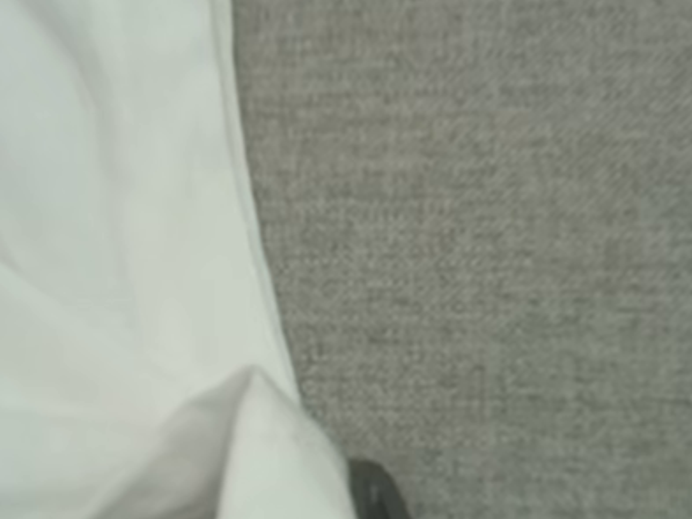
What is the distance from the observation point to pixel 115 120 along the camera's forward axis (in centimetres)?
13.1

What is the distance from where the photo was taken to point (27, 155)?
12.9cm

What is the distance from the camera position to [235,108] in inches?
5.28

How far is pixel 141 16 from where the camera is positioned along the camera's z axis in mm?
137
